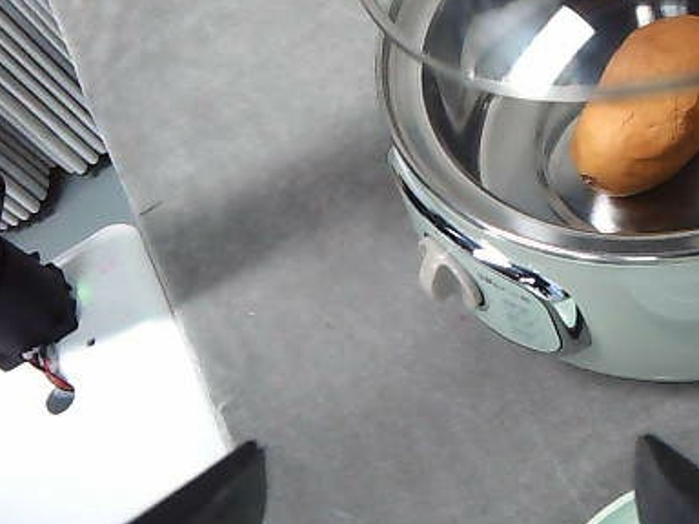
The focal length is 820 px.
[request] Distance of pixel 206,22 from the lens?
[reply] About 64.4 centimeters
[request] Which is nearer in depth, pixel 437,373 or pixel 272,20?
[reply] Pixel 437,373
[request] In this picture, how far from the camera is the potato @ 650,106?
[reply] About 34.3 centimeters
[request] depth check: pixel 137,459 beyond pixel 485,513?
[reply] Yes
[request] Depth of pixel 683,131 from the viewer?
[reply] About 34.3 centimeters
[request] What's the length of the vector from pixel 137,459 to the potato @ 650,106?
[reply] About 33.4 centimeters
